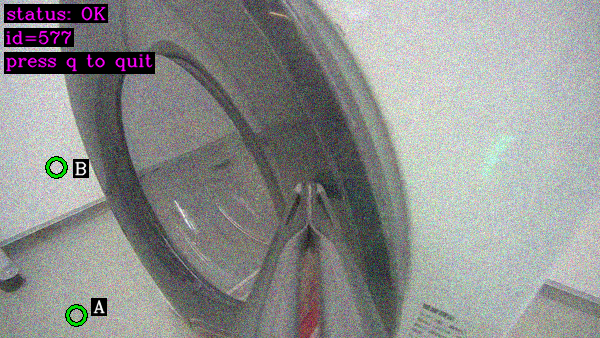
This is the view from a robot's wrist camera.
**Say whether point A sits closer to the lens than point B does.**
yes

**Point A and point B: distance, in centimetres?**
51.2

